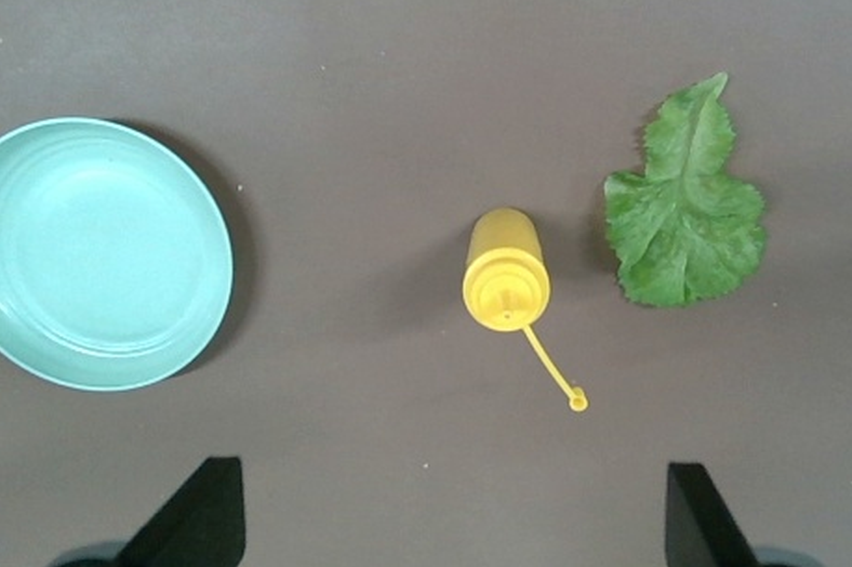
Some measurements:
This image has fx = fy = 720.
1. What forward advance puts the fingertips level with the leaf? Measure in centimetres. Answer in a sentence.
Ignoring sideways offset, the leaf is ahead of the fingertips along the tool axis by 35.8cm.
2. Find the gripper displacement, left-right and up-down in the camera view, that aligns it with the leaf. Measure in centimetres. Answer in a sentence.
The lateral and vertical move bringing the gripper in line with the leaf is 14.0cm to the right and 0.8cm up.
3. What's the left/right, up/down, in/out move that gets the jaws onto the yellow squeeze bottle? Measure in centimetres. Answer in a sentence.
To bring the fingertips to the yellow squeeze bottle, the gripper must move 1.2cm to the right, 0.1cm up and 21.9cm forward.
